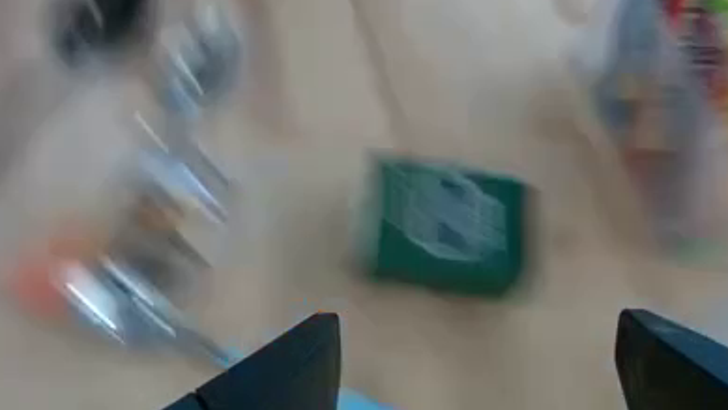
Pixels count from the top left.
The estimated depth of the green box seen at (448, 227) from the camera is 10.9 inches.
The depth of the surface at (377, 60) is 14.6 inches.
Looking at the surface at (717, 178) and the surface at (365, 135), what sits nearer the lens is the surface at (717, 178).
